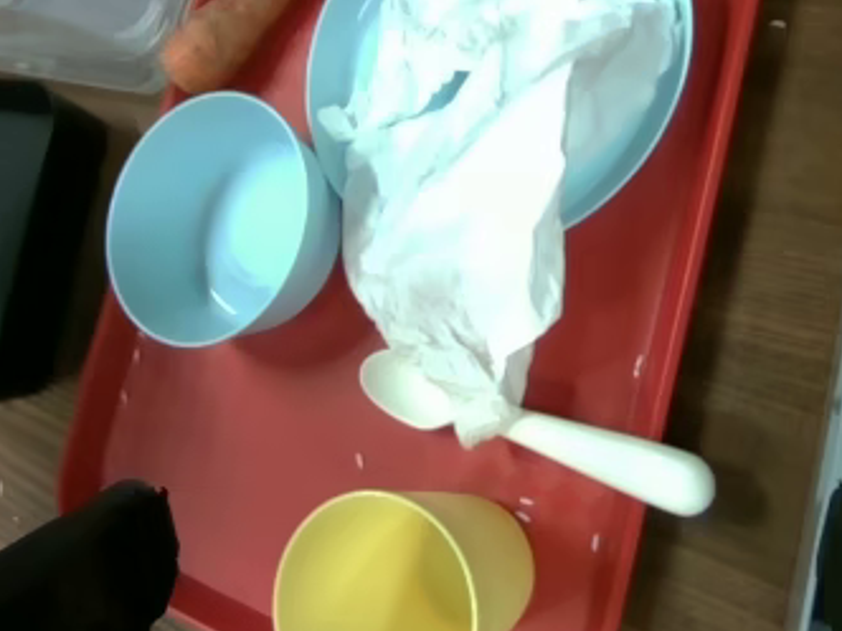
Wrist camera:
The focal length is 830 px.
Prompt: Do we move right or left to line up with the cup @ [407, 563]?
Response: Left.

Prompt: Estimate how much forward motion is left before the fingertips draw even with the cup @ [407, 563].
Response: 17.1 centimetres.

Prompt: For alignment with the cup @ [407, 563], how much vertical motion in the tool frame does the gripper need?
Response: Down: 19.1 centimetres.

